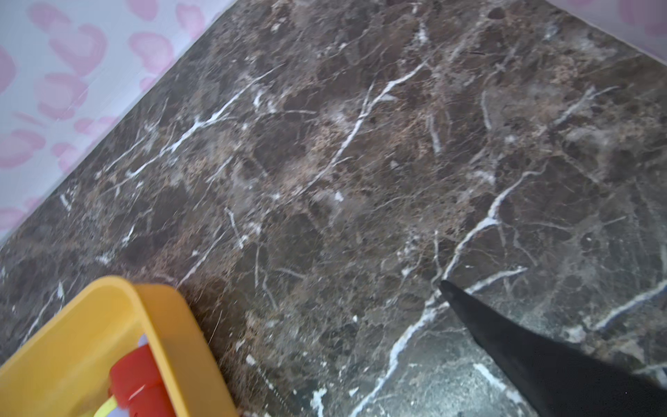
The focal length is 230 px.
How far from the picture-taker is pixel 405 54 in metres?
0.278

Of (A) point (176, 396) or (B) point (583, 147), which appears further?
(B) point (583, 147)

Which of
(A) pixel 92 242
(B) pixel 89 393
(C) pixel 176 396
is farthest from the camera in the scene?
(A) pixel 92 242

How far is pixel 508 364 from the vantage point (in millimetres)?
61

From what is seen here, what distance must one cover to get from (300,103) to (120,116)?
1.094 ft

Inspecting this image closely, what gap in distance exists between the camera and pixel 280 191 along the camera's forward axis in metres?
0.261

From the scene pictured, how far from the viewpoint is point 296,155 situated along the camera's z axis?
269 mm

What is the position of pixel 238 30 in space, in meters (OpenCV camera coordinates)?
(-0.129, -0.234, 0.329)

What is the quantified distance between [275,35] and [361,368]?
381mm

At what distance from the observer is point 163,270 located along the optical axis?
280mm

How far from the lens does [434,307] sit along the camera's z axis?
21.9 cm

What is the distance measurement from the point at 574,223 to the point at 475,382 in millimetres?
158

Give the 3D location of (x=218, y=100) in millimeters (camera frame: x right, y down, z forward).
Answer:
(-146, -132, 307)

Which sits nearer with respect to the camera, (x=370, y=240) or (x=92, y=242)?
(x=370, y=240)

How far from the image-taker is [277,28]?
1.040 feet

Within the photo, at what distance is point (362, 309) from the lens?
0.226 meters

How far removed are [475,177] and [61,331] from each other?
0.430m

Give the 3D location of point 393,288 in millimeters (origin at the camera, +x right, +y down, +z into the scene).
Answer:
(62, 72, 227)

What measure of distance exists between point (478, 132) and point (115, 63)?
51.5 cm

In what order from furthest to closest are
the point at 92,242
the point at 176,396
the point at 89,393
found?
the point at 92,242, the point at 89,393, the point at 176,396

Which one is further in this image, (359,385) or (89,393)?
(89,393)

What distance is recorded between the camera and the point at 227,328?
0.236 meters

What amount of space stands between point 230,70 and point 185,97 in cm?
7.7
